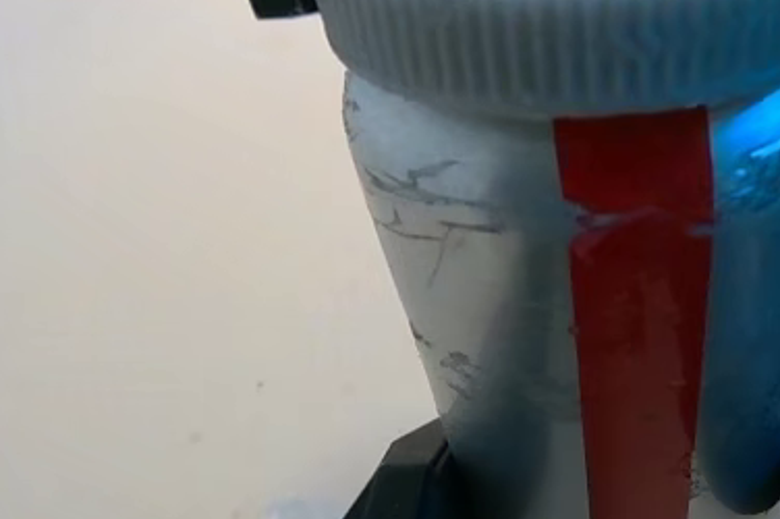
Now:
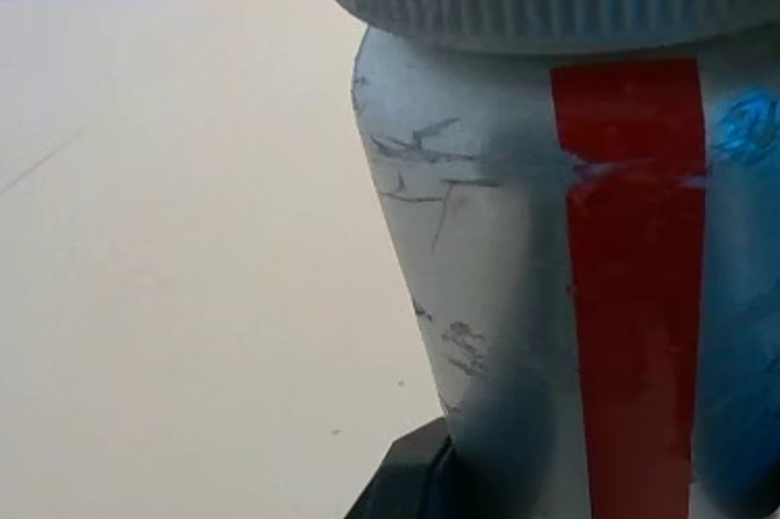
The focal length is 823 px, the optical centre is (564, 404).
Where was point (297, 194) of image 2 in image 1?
[154, 203]
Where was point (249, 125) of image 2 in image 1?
[102, 128]
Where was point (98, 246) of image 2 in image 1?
out of view
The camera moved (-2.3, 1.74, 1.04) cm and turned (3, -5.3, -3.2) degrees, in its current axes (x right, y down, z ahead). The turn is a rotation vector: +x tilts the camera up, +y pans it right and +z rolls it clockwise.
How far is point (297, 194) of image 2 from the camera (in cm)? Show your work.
Same point in image 1: (154, 203)
Lens distortion: small
Without the rotation = (154, 203) rotated by (-3, 5.3, 3.2) degrees = (259, 236)
Shift in y = 236 - 194 = 42 px
Pixels from centre = 236 - 404 = -168 px
Depth = (focal length * move down - pixels from centre * move ahead) / shift = (823 * 1.74 - (-168) * 1.04) / 42 = (1432.02 - (-174.72)) / 42 = 1606.74 / 42 = 38.3 cm
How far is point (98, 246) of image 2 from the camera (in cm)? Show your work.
Same point in image 1: out of view, so can't triangulate
Depth by eye ~ 36.2 cm
